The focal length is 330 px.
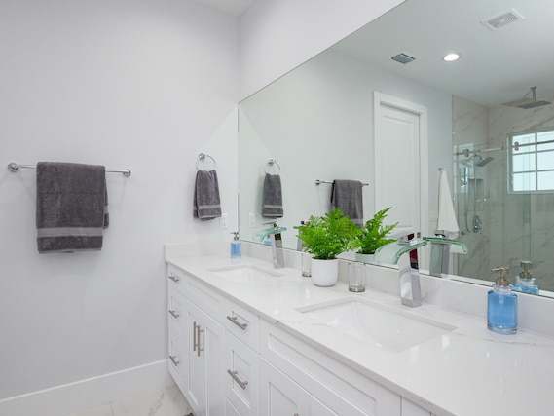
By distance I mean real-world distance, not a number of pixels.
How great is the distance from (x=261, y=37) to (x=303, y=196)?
1143mm

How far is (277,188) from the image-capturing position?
7.25 feet

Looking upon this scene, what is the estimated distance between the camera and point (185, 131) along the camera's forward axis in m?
2.30

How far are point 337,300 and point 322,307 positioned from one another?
0.07 m

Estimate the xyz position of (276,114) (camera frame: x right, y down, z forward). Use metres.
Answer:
(-0.01, -0.62, 2.22)

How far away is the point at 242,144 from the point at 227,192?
0.37 metres

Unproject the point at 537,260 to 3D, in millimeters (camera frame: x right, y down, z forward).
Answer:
(739, 149, 916)

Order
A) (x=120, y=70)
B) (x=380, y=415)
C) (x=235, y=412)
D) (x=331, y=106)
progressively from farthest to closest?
(x=120, y=70) → (x=331, y=106) → (x=235, y=412) → (x=380, y=415)

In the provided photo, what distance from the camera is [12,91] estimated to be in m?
1.82

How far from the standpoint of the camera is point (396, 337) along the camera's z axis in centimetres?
107

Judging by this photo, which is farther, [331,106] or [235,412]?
[331,106]

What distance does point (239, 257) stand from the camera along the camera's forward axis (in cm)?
227

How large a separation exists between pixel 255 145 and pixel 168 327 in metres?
1.37

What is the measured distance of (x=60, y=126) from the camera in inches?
75.9

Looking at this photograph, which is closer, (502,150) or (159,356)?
(502,150)

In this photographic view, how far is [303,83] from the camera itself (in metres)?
1.95

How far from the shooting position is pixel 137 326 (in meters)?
2.14

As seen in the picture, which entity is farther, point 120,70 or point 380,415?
point 120,70

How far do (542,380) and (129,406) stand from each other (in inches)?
83.4

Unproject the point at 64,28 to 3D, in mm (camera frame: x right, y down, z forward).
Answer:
(-1215, -1028, 1948)

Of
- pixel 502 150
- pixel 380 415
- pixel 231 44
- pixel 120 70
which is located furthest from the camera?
pixel 231 44

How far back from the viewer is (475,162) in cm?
107

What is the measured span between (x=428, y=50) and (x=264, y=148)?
1265 mm
